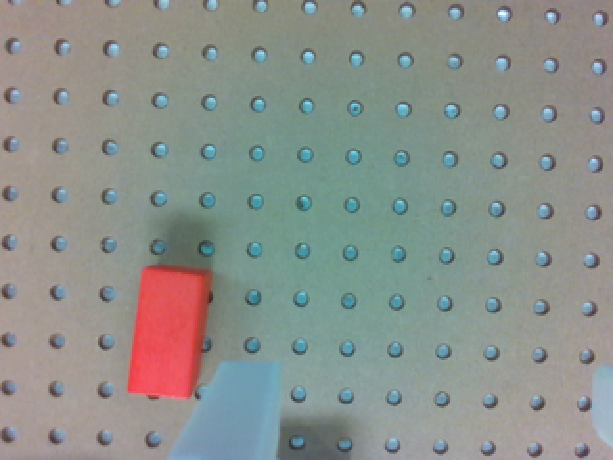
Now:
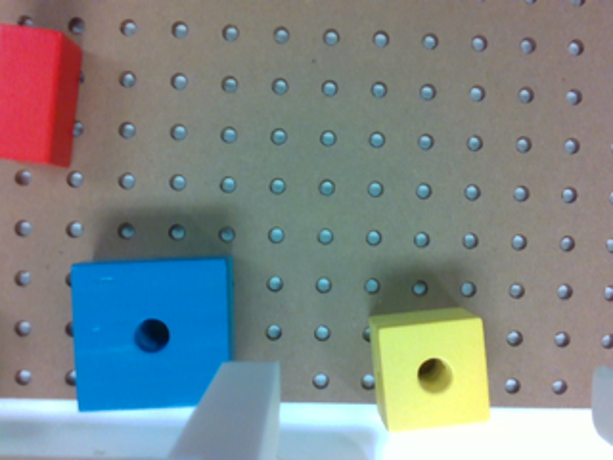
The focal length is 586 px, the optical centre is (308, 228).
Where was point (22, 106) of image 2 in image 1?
[165, 346]
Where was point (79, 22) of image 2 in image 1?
[208, 242]
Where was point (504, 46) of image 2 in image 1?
out of view
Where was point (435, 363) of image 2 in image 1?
out of view
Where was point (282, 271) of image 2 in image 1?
out of view
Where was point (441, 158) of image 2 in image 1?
[554, 371]
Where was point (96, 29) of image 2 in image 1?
[225, 251]
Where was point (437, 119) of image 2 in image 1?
[550, 335]
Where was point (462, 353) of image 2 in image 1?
out of view
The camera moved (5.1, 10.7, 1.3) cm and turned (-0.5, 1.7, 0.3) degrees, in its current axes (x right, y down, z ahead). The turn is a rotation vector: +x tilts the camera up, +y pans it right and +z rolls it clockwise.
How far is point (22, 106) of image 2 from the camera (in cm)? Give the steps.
In image 1: (165, 346)
Lens distortion: small
Corrected for the turn = (165, 346) rotated by (0.5, -1.7, -0.3) degrees = (147, 342)
Disparity in y = 342 - 106 = 236 px
Pixels from centre = 342 - 228 = 114 px
Depth = (focal length · move down - pixels from centre · move ahead) / disparity = (586 · 10.7 - 114 · 1.3) / 236 = (6270.2 - 148.2) / 236 = 6122 / 236 = 25.9 cm
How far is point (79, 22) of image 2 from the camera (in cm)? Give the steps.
In image 1: (208, 242)
Lens distortion: small
Corrected for the turn = (208, 242) rotated by (0.5, -1.7, -0.3) degrees = (190, 238)
Disparity in y = 238 - 22 = 216 px
Pixels from centre = 238 - 228 = 10 px
Depth = (focal length · move down - pixels from centre · move ahead) / disparity = (586 · 10.7 - 10 · 1.3) / 216 = (6270.2 - 13) / 216 = 6257.2 / 216 = 29.0 cm
